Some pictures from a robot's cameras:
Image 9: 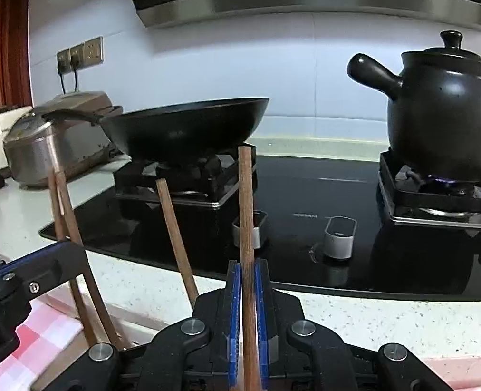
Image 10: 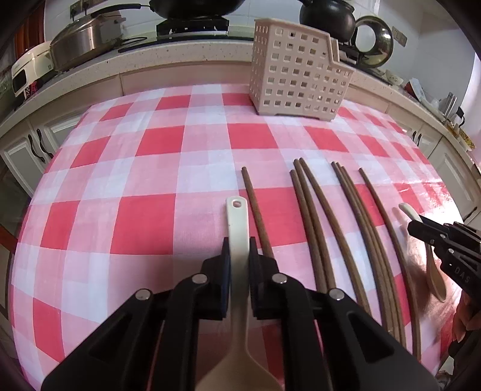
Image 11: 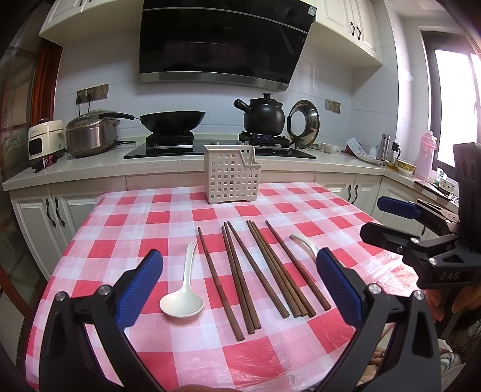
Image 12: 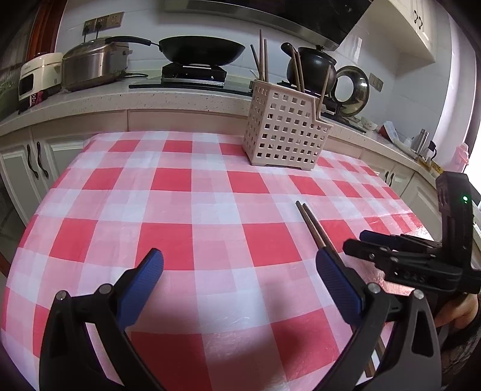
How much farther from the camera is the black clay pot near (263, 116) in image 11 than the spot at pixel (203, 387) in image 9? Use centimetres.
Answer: 74.4 cm
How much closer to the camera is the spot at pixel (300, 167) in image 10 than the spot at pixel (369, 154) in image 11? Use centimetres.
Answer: 93.3 cm
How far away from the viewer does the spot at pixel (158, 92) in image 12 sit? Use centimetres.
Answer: 31.8 cm
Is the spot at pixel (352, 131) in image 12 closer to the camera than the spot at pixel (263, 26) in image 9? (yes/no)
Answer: yes
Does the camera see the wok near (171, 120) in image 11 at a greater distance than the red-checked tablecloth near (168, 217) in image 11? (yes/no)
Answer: yes
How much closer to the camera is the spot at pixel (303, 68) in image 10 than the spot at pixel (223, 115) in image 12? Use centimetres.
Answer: 19.6 cm
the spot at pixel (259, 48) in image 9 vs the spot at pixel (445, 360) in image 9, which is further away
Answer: the spot at pixel (259, 48) in image 9
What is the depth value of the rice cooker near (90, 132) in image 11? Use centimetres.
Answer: 59.0 cm
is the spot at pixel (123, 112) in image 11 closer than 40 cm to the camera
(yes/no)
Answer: no
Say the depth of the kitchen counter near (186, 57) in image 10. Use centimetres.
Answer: 26.1 cm
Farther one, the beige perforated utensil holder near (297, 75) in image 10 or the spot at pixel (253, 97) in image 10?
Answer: the spot at pixel (253, 97) in image 10
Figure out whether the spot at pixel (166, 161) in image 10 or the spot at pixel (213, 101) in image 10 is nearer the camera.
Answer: the spot at pixel (166, 161) in image 10
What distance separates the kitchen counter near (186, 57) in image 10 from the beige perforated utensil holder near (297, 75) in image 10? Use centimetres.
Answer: 20.8 cm
